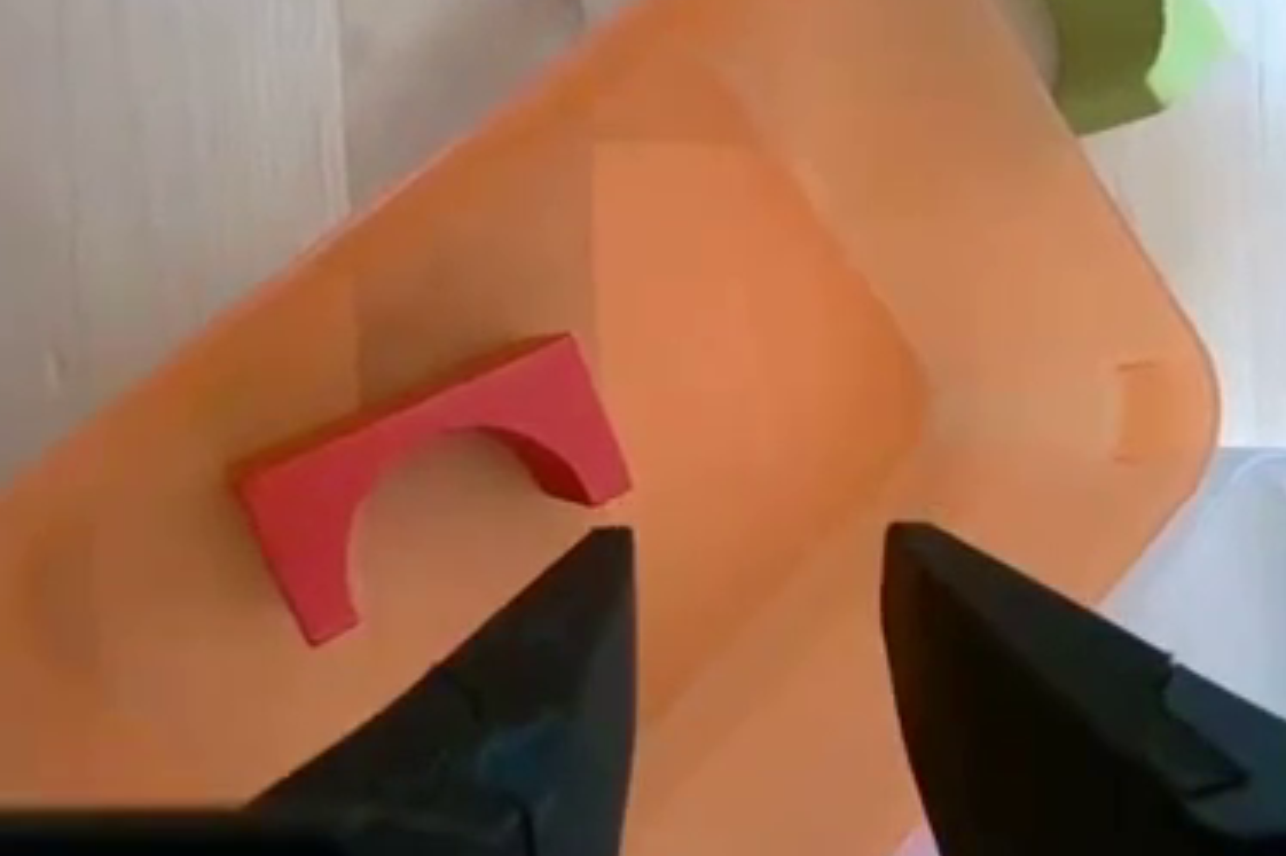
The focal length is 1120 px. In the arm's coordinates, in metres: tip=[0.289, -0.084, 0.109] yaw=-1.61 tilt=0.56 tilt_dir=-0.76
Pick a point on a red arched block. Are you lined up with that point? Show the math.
Red arched block: at (520, 393)
Where the gripper would land: (476, 526)
Error right in the picture ≈ -0.001 m
Error up in the picture ≈ 0.024 m
Picture right, in the arm's axes = (cos(yaw), sin(yaw)) = (cos(-1.61), sin(-1.61)) = (-0.039, -0.999)
Picture up, in the arm's axes = (-sin(yaw), cos(yaw)) = (0.999, -0.039)
Move = error right * picture right + error up * picture up = -0.001 * (-0.039, -0.999) + 0.024 * (0.999, -0.039) = (0.024, 0.000) m
Goal = tip + move = (0.289, -0.084) + (0.024, 0.000) = (0.313, -0.084) m
Distance to move = sqrt(0.024^2 + 0.000^2) = 0.024 m
Lined up (within 0.02 m)? 0.024 >= 0.02, so no
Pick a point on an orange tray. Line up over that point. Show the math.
Orange tray: at (778, 197)
Where the gripper would land: (476, 526)
Error right in the picture ≈ 0.065 m
Error up in the picture ≈ 0.070 m
Picture right, in the arm's axes = (cos(yaw), sin(yaw)) = (cos(-1.61), sin(-1.61)) = (-0.039, -0.999)
Picture up, in the arm's axes = (-sin(yaw), cos(yaw)) = (0.999, -0.039)
Move = error right * picture right + error up * picture up = 0.065 * (-0.039, -0.999) + 0.070 * (0.999, -0.039) = (0.067, -0.068) m
Goal = tip + move = (0.289, -0.084) + (0.067, -0.068) = (0.356, -0.152) m
Distance to move = sqrt(0.067^2 + (-0.068)^2) = 0.095 m
Lined up before the move (within 0.02 m)? 0.095 >= 0.02, so no
